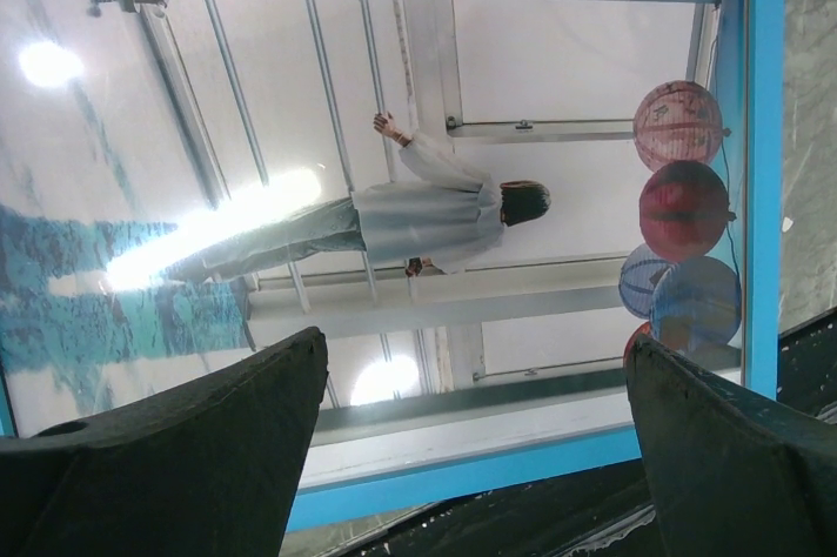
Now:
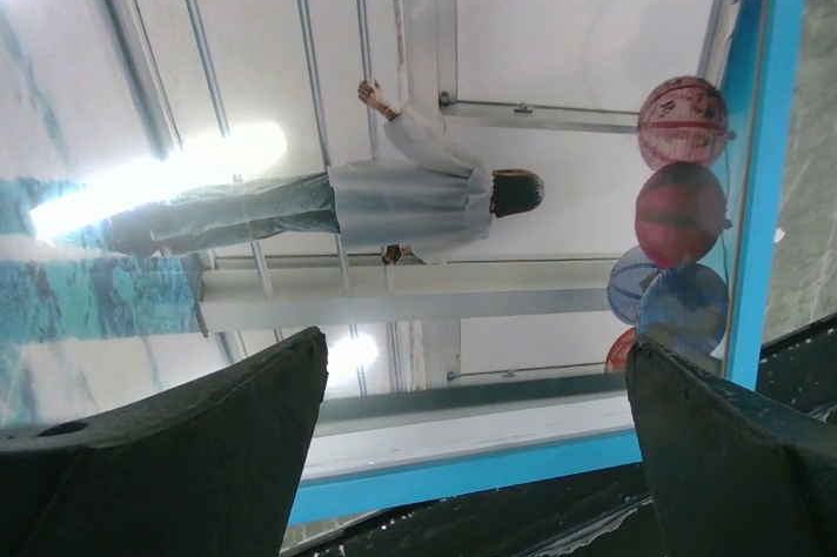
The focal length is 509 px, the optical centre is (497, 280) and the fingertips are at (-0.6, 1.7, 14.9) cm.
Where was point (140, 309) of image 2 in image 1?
[197, 329]
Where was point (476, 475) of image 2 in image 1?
[506, 471]
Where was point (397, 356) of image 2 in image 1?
[425, 361]
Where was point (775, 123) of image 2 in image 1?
[768, 117]
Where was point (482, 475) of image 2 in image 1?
[512, 471]
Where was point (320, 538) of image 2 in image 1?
[367, 537]
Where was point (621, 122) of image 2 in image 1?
[618, 129]
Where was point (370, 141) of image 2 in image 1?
[388, 166]
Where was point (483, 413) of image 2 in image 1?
[510, 410]
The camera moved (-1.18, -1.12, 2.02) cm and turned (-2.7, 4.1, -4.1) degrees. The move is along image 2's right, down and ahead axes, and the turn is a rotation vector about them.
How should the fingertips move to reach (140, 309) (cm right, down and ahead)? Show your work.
In image 1: (197, 329)
Lens distortion: small
With the camera's turn undone = (197, 329) rotated by (2.7, -4.1, 4.1) degrees = (144, 283)
Shift in y = 283 − 309 = -26 px
Pixels from centre = 283 − 280 = 3 px
Depth = (focal length × move down − pixels from centre × move ahead) ÷ shift = (509 × (-1.12) − 3 × 2.02) ÷ (-26) = (-570.08 − 6.06) ÷ (-26) = -576.14 ÷ (-26) = 22.2 cm
Right of the camera = (x − centre x) × depth ÷ focal length = (140 − 497) × 22.2 ÷ 509 = -15.6 cm
Down from the camera = (y − centre y) × depth ÷ focal length = (309 − 280) × 22.2 ÷ 509 = 1.3 cm
Offset = (right, down, depth) − fingertips = (-15.6, 1.3, 22.2) − (-0.6, 1.7, 14.9) = (-15.0, -0.4, 7.3) cm
Between the fingers? no
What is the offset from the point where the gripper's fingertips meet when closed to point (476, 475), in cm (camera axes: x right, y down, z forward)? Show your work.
In image 1: (506, 471)
Lens distortion: small
With the camera's turn undone = (506, 471) rotated by (2.7, -4.1, 4.1) degrees = (457, 443)
Shift in y = 443 − 475 = -32 px
Pixels from centre = 443 − 280 = 163 px
Depth = (focal length × move down − pixels from centre × move ahead) ÷ shift = (509 × (-1.12) − 163 × 2.02) ÷ (-32) = (-570.08 − 329.26) ÷ (-32) = -899.34 ÷ (-32) = 28.1 cm
Right of the camera = (x − centre x) × depth ÷ focal length = (476 − 497) × 28.1 ÷ 509 = -1.2 cm
Down from the camera = (y − centre y) × depth ÷ focal length = (475 − 280) × 28.1 ÷ 509 = 10.8 cm
Offset = (right, down, depth) − fingertips = (-1.2, 10.8, 28.1) − (-0.6, 1.7, 14.9) = (-0.6, 9.1, 13.2) cm
Between the fingers? no
